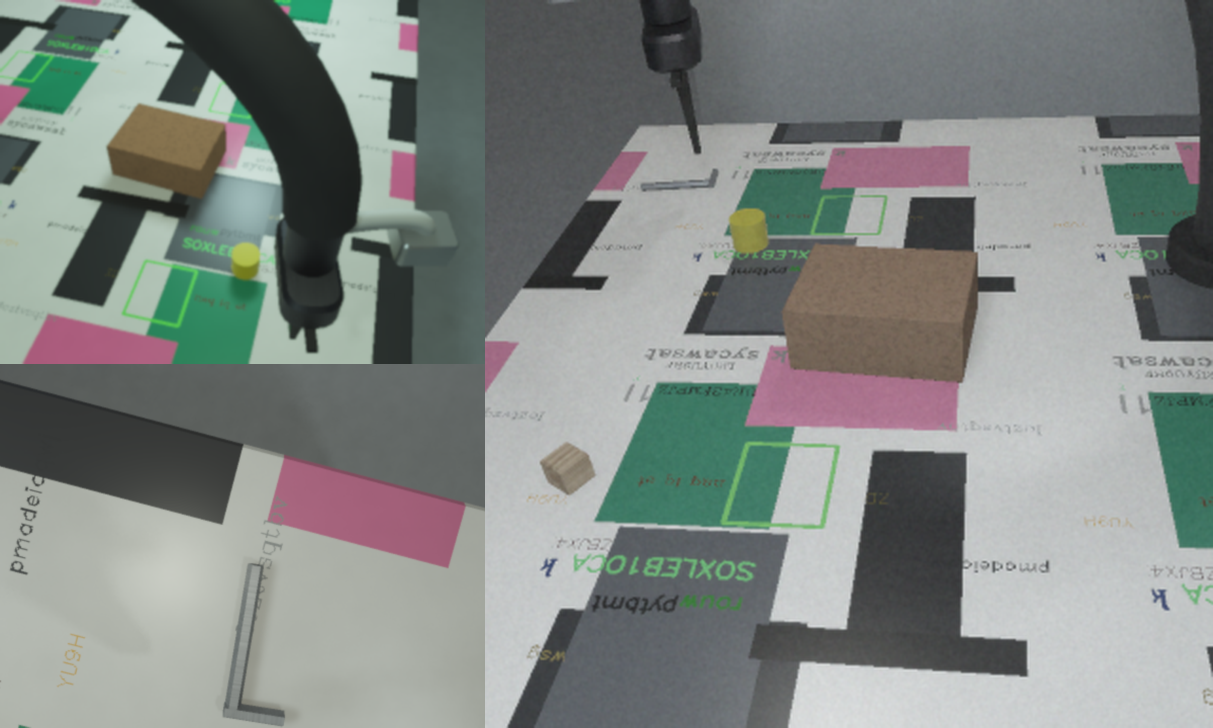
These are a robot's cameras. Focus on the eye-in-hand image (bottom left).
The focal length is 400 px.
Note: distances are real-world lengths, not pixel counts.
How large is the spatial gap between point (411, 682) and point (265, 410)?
3.303ft

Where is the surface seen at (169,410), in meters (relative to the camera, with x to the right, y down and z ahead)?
(-0.201, -0.372, 1.084)

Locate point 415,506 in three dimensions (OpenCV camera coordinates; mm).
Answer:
(80, -18, 193)

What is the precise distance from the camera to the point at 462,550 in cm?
19.5

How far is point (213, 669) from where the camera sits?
0.188 m

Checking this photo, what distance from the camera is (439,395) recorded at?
1.139 meters

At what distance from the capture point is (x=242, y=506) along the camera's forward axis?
0.186 meters

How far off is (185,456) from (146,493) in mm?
24

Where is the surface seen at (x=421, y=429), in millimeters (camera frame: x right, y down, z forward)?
(489, -320, 1138)

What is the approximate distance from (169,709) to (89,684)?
3.9cm

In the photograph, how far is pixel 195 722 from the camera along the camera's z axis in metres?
0.188

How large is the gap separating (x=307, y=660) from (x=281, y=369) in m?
1.060

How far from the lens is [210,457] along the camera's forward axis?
185 millimetres

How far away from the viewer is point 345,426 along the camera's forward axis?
3.681 feet

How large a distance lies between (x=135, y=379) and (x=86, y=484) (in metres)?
1.013

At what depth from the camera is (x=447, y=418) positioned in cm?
114.3

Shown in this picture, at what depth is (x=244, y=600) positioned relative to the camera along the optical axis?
0.601 feet
